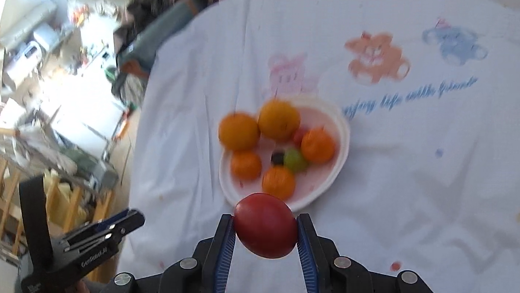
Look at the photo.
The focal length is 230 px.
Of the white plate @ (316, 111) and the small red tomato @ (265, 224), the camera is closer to the small red tomato.
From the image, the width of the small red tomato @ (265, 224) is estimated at 30 mm.
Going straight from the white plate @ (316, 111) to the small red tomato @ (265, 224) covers 255 mm.
